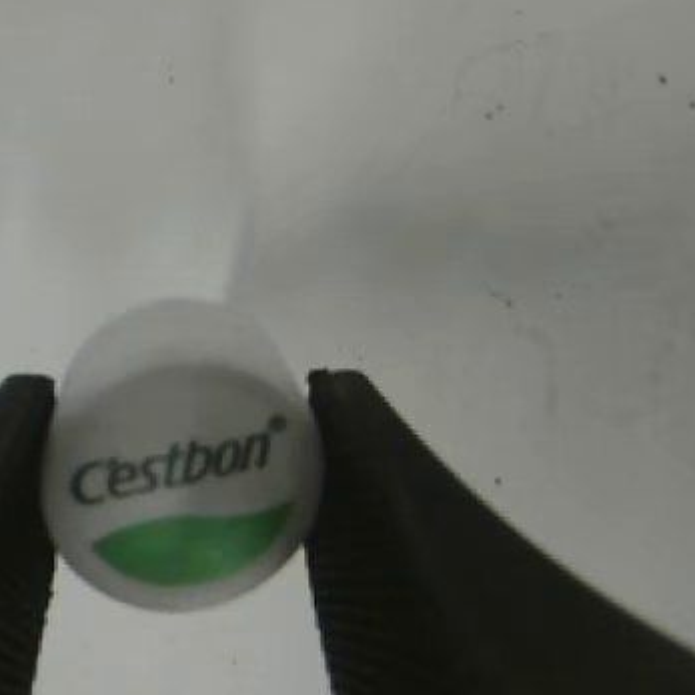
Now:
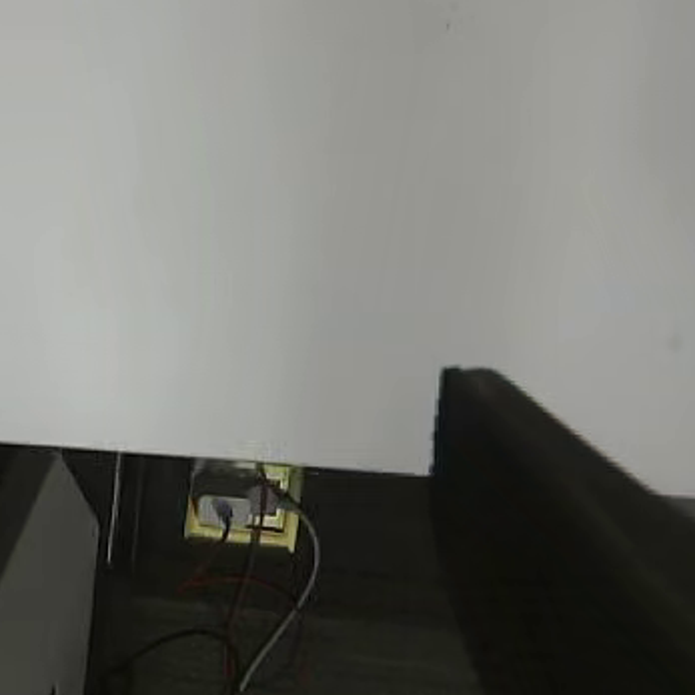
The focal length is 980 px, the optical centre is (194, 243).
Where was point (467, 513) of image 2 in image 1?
on the gripper
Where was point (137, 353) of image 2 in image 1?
out of view
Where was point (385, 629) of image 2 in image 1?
out of view
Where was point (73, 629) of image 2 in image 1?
out of view
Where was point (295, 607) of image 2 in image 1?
out of view
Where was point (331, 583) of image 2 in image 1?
out of view
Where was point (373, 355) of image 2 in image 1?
out of view
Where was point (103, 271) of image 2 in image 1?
out of view
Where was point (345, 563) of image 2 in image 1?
out of view
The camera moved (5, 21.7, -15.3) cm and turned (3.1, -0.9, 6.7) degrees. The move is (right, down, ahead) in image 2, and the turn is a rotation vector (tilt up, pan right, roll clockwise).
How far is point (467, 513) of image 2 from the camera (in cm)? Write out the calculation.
In image 1: it moves with the camera, so can't triangulate
Depth by eye ≈ 10.9 cm
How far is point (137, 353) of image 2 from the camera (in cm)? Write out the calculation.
In image 1: out of view, so can't triangulate
Depth by eye ≈ 32.6 cm
